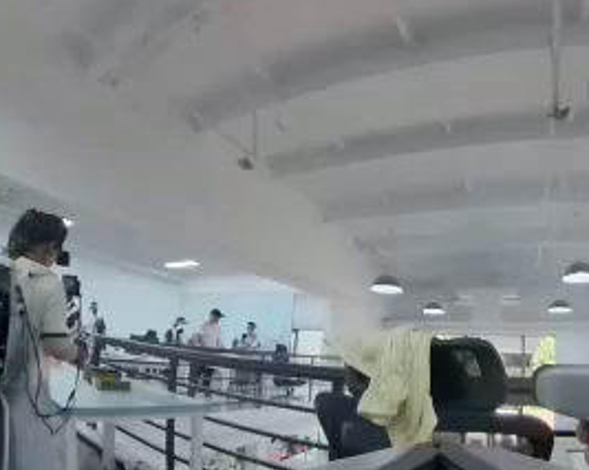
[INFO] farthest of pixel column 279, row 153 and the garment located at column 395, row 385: Pixel column 279, row 153.
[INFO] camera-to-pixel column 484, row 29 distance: 2.29 meters.
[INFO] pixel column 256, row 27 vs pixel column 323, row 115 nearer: Pixel column 256, row 27.
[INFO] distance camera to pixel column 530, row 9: 1.94 meters.
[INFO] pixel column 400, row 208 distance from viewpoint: 4.98 meters.
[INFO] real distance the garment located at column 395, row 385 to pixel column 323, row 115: 3.81 meters.
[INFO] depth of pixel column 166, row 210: 4.28 meters.
